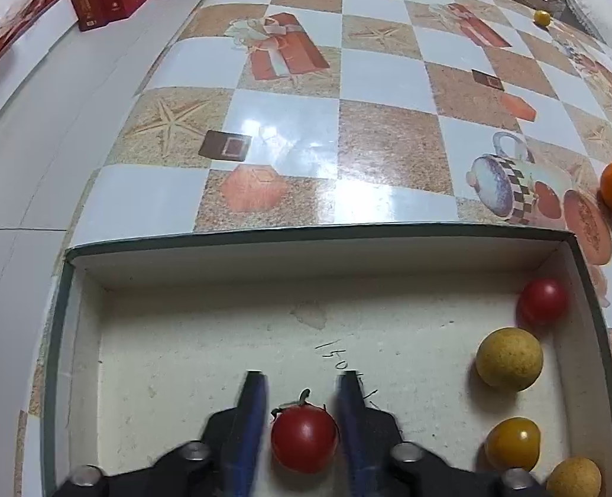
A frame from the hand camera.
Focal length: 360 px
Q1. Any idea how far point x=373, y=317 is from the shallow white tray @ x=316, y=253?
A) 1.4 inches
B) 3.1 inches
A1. A

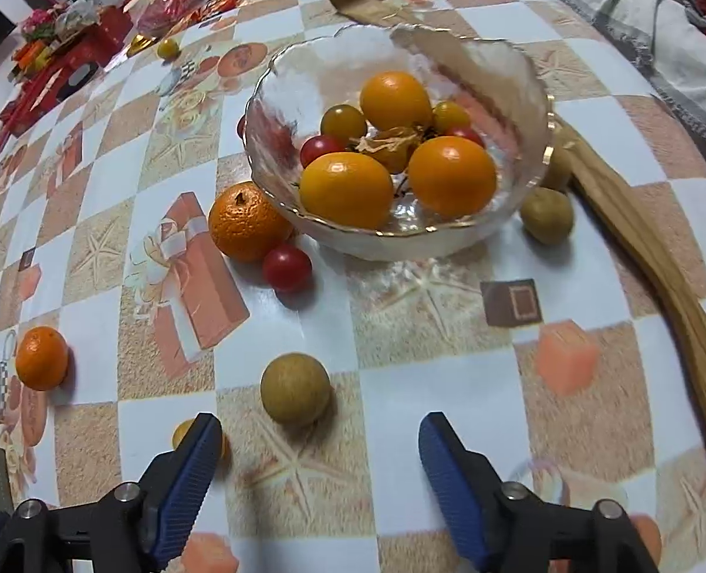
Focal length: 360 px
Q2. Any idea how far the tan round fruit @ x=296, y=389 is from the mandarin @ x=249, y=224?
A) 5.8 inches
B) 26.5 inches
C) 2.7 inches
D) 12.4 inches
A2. C

